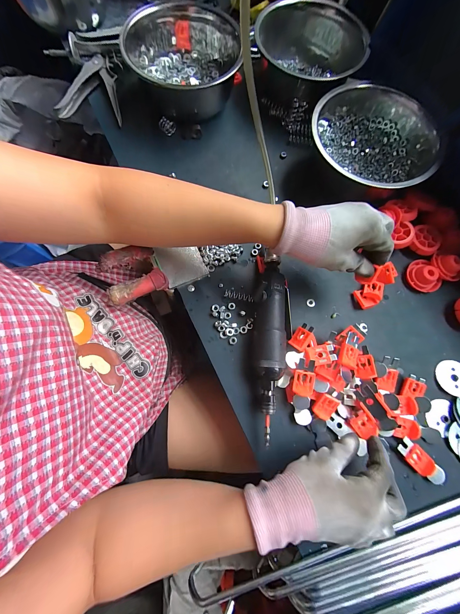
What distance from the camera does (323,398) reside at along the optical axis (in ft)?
0.952

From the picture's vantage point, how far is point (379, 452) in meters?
0.247

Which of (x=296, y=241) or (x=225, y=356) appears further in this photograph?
(x=225, y=356)

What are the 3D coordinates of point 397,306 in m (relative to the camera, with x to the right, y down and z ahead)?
(0.247, 0.000, 0.337)

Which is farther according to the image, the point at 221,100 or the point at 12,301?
the point at 221,100

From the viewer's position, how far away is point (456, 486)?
28.6 cm

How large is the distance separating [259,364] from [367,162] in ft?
1.247

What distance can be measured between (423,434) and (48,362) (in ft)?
1.431

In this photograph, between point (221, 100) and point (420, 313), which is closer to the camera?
point (420, 313)

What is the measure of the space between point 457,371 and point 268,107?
0.526 meters

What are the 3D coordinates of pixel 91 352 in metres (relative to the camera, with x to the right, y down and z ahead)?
(-0.168, 0.055, 0.278)

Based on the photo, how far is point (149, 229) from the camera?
278mm

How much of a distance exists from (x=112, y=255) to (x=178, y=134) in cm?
26.6

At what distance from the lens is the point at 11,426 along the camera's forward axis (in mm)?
164

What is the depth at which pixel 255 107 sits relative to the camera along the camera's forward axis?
0.293 meters

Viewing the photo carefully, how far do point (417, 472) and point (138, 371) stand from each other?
37.4cm

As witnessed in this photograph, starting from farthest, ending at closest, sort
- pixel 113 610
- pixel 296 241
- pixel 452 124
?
pixel 113 610
pixel 452 124
pixel 296 241

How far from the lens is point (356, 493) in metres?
0.213

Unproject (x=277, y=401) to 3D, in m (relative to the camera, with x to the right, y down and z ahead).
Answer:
(0.063, 0.125, 0.303)

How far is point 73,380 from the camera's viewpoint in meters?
0.217

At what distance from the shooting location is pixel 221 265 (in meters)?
0.346

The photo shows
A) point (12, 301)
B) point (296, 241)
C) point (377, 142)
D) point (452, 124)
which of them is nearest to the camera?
point (12, 301)

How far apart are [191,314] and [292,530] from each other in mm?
252
